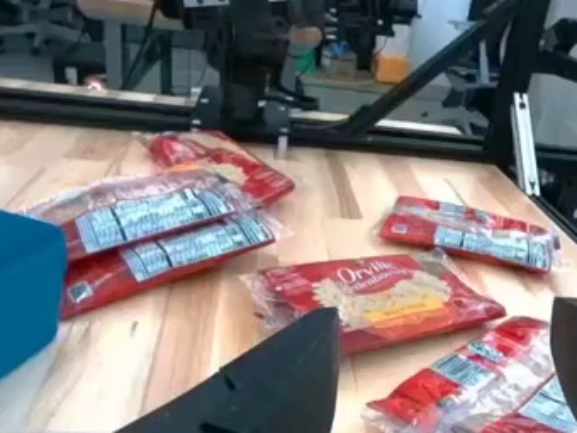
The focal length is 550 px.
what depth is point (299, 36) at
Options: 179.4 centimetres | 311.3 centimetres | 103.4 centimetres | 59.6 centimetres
59.6 centimetres
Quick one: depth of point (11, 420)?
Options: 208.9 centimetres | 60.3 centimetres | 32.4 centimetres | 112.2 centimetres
32.4 centimetres
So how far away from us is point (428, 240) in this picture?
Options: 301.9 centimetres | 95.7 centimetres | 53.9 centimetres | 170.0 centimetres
53.9 centimetres
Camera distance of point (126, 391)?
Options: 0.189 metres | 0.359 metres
0.359 metres
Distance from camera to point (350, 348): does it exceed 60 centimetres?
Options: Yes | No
No
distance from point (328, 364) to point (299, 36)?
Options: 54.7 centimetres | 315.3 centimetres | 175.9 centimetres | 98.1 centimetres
54.7 centimetres
